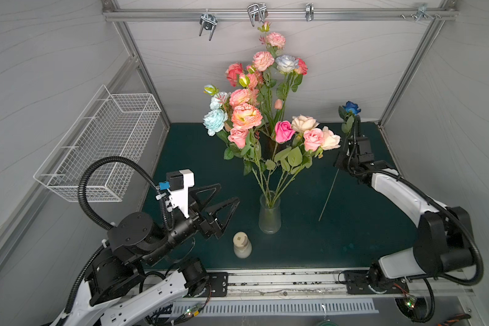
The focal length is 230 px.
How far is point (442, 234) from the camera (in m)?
0.443
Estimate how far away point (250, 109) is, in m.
0.567
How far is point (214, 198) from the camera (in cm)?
56.1
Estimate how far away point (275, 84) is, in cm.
84.3
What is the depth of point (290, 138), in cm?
59.9
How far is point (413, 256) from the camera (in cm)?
49.3
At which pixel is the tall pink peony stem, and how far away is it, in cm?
(263, 61), 76.0 cm
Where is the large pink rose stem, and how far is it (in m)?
(234, 70), 0.832 m
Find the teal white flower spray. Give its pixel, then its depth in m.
(214, 121), 0.596 m
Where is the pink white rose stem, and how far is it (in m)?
(313, 138), 0.591 m
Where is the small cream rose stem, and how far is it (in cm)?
(301, 123), 64.9 cm
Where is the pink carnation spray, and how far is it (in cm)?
(255, 78), 80.2 cm
